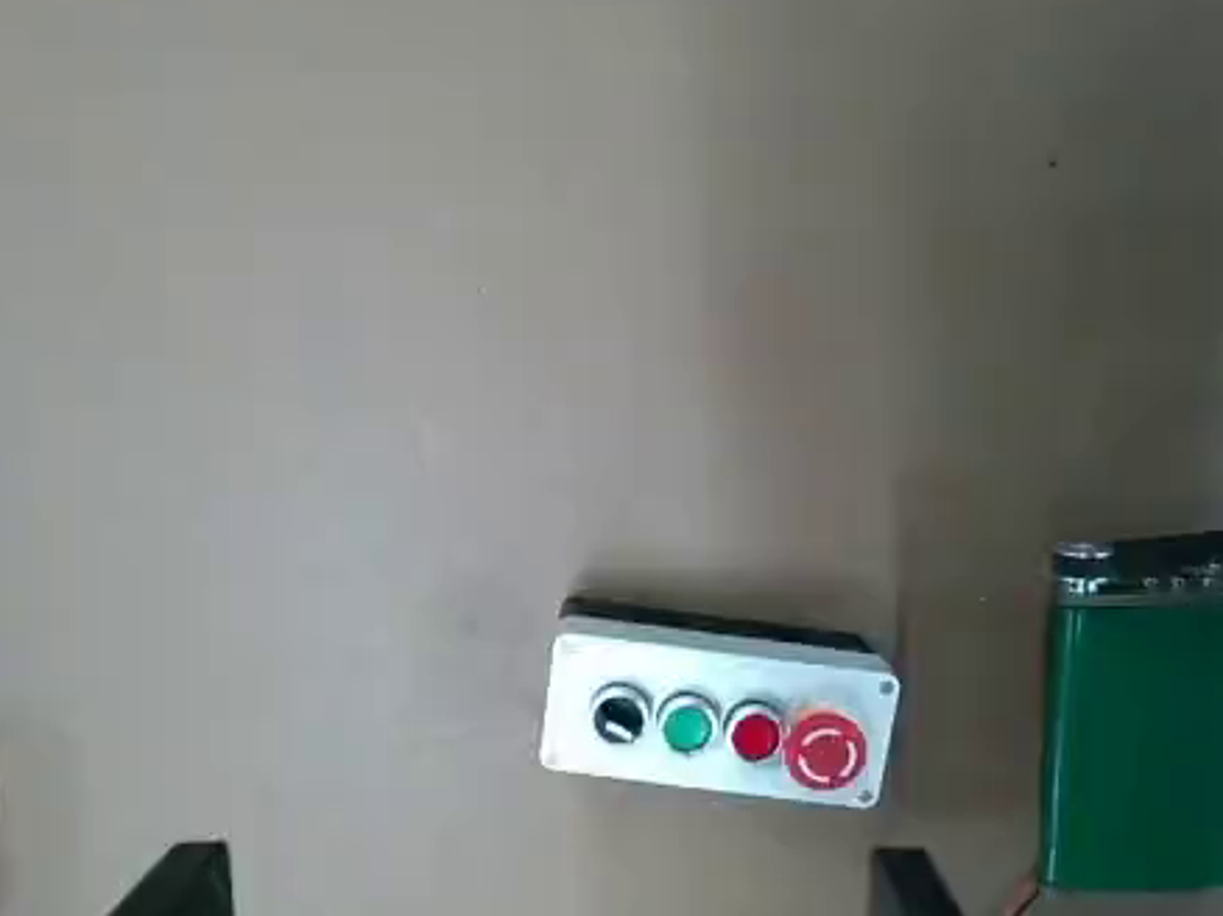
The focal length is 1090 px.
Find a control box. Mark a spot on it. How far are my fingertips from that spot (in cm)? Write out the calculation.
Where the fingertips would meet: pixel (558, 864), depth: about 15.6 cm
Control box: pixel (663, 699), depth: about 52.8 cm
Ahead = object depth - fingertip depth = 52.8 - 15.6 = 37.2 cm
Right of the fingertips: about 3.1 cm
Down from the fingertips: about 4.0 cm
Straight-line distance = sqrt(ahead^2 + right^2 + down^2) = sqrt(37.2^2 + 3.1^2 + 4.0^2) = 37.5 cm
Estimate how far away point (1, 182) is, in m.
0.546
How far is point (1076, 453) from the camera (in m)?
0.575
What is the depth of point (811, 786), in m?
0.517
